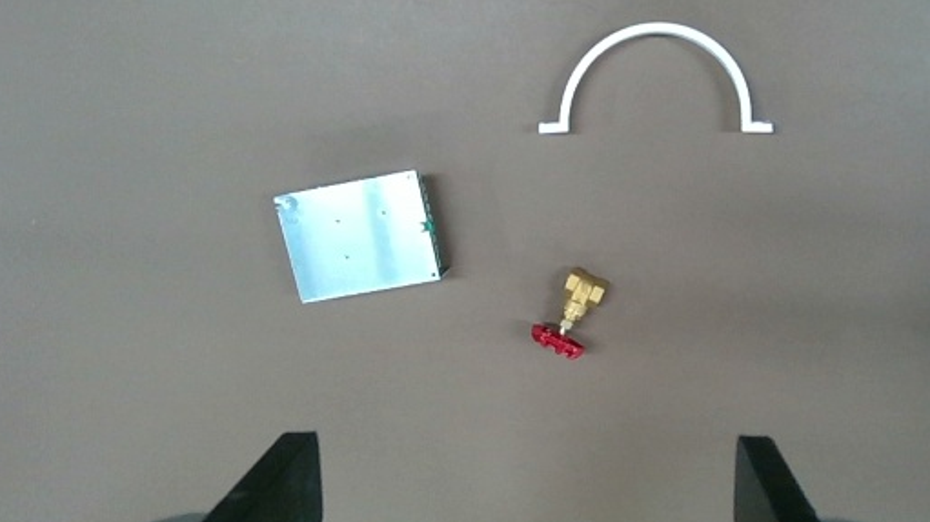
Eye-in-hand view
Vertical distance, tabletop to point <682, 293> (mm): 0
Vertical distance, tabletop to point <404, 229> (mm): 34
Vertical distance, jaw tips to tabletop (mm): 477
